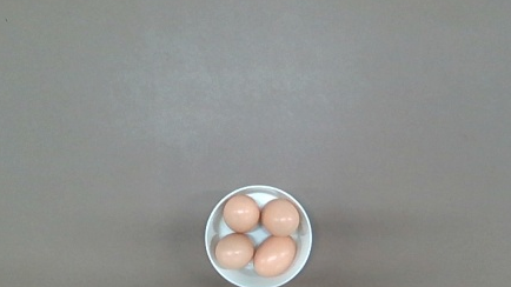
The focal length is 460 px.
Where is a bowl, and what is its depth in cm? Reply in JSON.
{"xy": [246, 277], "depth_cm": 52.8}
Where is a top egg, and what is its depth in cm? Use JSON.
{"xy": [240, 209], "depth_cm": 50.2}
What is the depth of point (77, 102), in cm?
53.3
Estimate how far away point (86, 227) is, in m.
0.553
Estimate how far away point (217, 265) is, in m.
0.519
